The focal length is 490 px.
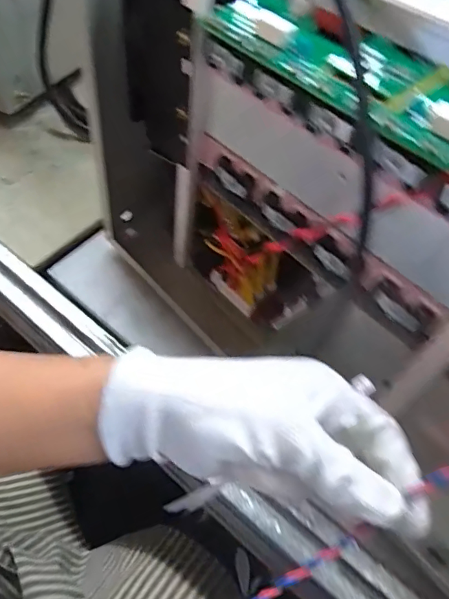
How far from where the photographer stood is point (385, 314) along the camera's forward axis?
0.307m

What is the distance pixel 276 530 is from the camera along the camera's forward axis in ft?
1.217

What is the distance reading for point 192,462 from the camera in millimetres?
252

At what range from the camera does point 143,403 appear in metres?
0.238

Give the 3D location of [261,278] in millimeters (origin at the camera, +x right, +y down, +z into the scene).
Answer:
(27, -20, 428)

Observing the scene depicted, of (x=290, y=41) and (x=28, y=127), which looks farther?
(x=28, y=127)

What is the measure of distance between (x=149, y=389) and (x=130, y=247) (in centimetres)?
28.9

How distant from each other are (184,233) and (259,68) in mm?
183

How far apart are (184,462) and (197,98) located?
0.751 ft

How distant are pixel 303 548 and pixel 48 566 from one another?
10.32 inches

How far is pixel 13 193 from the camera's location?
53.3cm

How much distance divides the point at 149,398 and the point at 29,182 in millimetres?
406

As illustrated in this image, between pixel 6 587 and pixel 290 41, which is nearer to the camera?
pixel 290 41

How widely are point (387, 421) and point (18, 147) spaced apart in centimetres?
52.1

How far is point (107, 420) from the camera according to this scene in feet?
0.796

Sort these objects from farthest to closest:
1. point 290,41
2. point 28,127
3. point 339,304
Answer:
point 28,127 → point 339,304 → point 290,41

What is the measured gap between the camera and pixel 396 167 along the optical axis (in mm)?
241

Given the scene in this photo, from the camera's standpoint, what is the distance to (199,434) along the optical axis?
234 millimetres

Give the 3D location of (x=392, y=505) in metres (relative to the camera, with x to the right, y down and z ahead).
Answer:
(0.068, 0.086, 0.223)

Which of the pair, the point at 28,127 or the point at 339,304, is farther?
the point at 28,127

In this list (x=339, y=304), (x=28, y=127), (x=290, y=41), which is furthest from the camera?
(x=28, y=127)

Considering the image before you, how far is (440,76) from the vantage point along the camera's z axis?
0.260 m

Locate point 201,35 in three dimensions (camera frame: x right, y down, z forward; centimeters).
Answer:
(-1.6, -15.8, 28.4)
